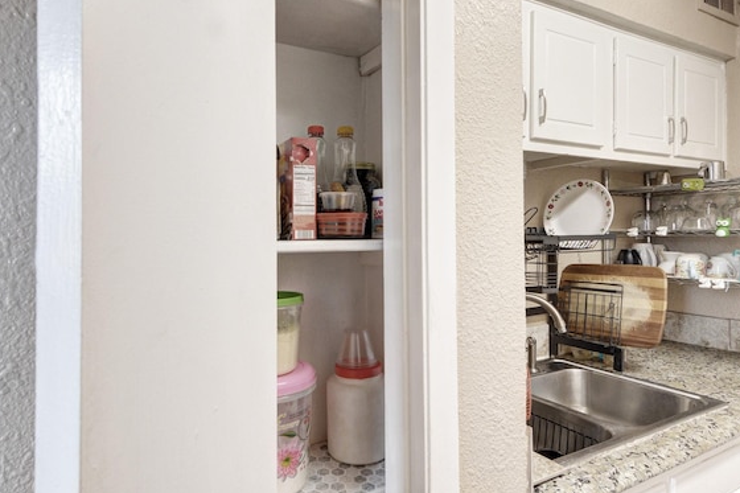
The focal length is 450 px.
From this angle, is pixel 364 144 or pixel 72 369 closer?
pixel 72 369

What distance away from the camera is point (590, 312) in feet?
5.61

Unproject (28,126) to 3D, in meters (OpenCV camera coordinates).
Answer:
(-0.25, -0.09, 0.31)

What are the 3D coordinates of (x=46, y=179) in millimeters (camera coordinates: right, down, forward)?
(-229, -48, 309)

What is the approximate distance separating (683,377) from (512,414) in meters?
1.11

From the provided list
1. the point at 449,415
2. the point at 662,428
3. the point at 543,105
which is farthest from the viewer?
the point at 543,105

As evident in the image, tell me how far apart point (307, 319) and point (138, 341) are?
1.95 ft

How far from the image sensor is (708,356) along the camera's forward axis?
179 centimetres

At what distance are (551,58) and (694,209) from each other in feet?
3.31

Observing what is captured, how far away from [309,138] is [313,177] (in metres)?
0.08

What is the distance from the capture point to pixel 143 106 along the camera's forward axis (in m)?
0.33

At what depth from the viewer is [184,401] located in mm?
338

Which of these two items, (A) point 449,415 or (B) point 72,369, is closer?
(B) point 72,369

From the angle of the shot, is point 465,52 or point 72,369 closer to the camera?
point 72,369

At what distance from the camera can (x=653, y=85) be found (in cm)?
161

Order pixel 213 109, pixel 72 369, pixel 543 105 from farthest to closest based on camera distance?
pixel 543 105, pixel 213 109, pixel 72 369

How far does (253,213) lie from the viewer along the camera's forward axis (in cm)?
37

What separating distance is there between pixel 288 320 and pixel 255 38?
0.46 metres

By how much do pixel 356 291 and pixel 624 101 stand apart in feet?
3.97

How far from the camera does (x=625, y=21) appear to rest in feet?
4.99

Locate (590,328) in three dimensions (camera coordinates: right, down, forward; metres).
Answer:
(0.82, 0.31, 1.70)

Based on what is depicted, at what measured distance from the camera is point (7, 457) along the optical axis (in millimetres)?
299

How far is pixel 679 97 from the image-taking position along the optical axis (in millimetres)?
1703
